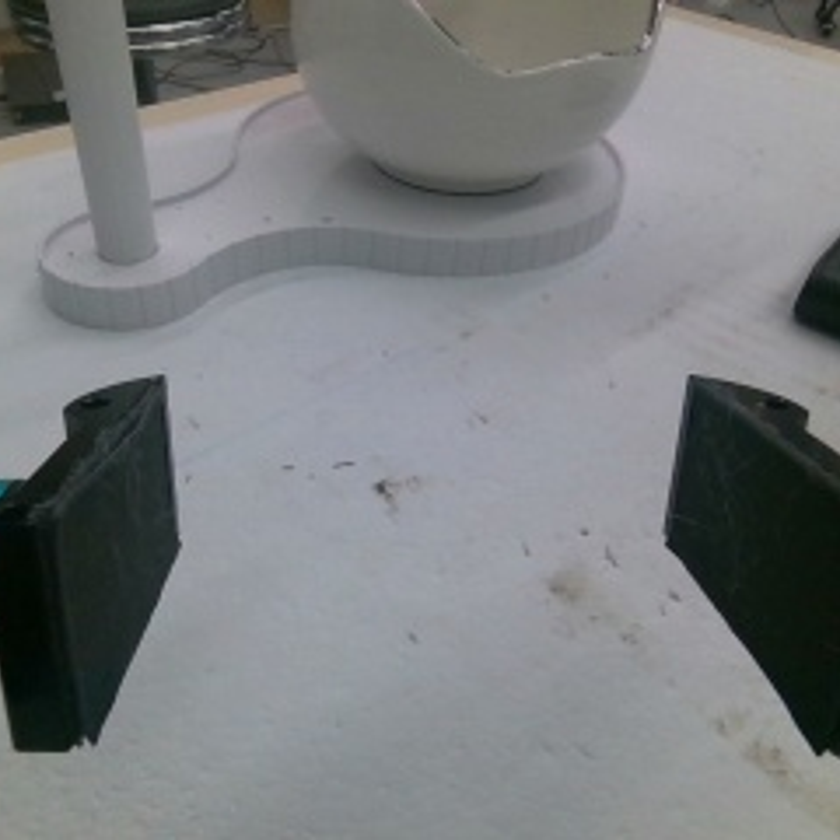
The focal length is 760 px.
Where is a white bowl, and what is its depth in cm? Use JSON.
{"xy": [467, 89], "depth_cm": 24.8}
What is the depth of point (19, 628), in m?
0.074
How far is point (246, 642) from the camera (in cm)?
16.6
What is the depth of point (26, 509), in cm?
7.3
